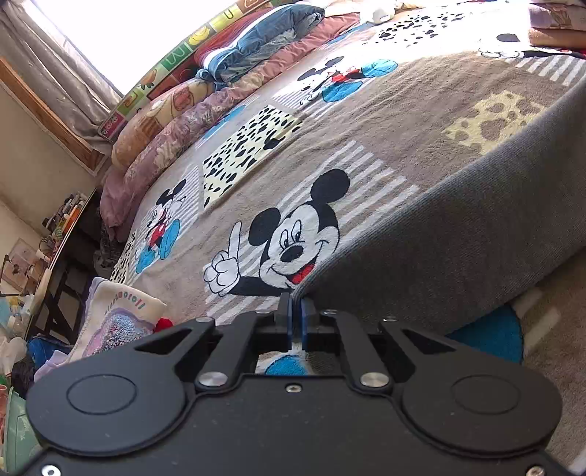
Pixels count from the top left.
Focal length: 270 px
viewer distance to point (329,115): 470 mm.
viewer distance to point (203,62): 1027 mm.
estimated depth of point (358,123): 394 mm.
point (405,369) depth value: 69 mm.
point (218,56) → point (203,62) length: 143 mm.
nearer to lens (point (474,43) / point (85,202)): Point (474,43).
